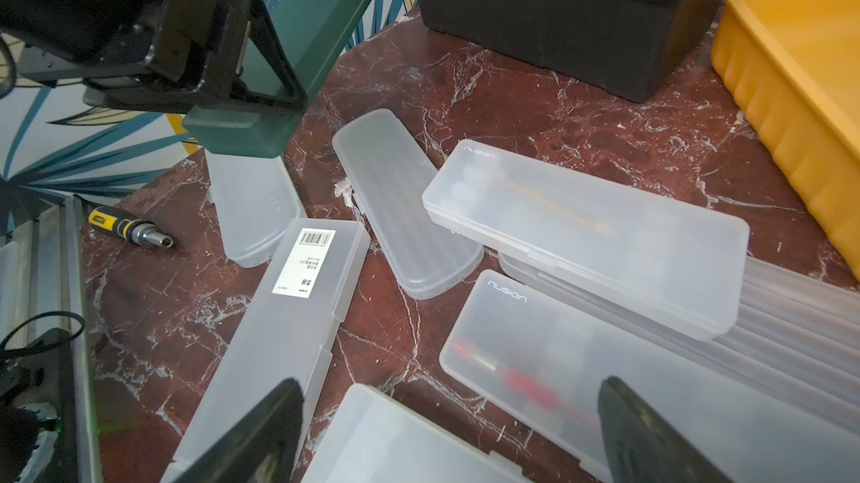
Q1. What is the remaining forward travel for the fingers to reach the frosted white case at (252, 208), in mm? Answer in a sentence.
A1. Depth-wise, along the approach, the frosted white case at (252, 208) lies in front of the fingers by 223 millimeters.

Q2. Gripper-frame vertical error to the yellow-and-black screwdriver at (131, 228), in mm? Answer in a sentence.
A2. In the gripper's own frame, the vertical correction needed to align with the yellow-and-black screwdriver at (131, 228) is 76 millimeters down.

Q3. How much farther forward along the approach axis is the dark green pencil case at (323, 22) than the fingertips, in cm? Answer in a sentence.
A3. The remaining forward travel before the fingers are even with the dark green pencil case at (323, 22) is 22.5 centimeters.

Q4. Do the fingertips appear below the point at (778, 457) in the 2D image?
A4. No.

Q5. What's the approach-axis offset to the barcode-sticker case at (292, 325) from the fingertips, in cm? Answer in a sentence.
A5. To be level with the barcode-sticker case at (292, 325), the gripper must still advance 11.0 centimeters.

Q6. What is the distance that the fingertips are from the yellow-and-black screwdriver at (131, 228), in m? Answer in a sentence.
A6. Distance from the claw tips to the yellow-and-black screwdriver at (131, 228) is estimated at 0.395 meters.

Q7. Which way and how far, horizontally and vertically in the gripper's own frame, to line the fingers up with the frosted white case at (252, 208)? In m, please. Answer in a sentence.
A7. Aligning the claw with the frosted white case at (252, 208) in the gripper's frame takes 0.194 meters to the left and 0.056 meters down.

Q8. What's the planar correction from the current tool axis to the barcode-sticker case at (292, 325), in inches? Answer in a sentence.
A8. In the gripper's frame, pointing the fingers straight at the barcode-sticker case at (292, 325) calls for a shift of 4.4 inches to the left and 3.4 inches down.

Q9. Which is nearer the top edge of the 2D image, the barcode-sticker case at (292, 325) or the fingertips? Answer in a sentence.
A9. The barcode-sticker case at (292, 325) is closer to the top edge than the fingertips.

